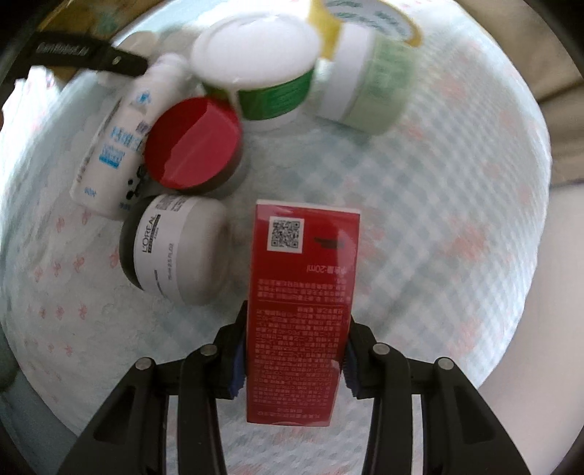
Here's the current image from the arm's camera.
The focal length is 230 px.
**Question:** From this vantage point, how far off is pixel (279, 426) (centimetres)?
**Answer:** About 11.2 cm from the camera.

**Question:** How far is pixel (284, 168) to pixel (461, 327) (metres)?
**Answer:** I get 0.167 m.

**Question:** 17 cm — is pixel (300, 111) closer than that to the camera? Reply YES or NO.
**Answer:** YES

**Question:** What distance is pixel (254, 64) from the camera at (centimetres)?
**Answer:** Looks like 6.7 cm.

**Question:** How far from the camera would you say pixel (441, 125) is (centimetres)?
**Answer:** It's roughly 13.1 cm from the lens.

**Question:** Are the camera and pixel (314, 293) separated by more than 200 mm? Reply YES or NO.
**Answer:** NO

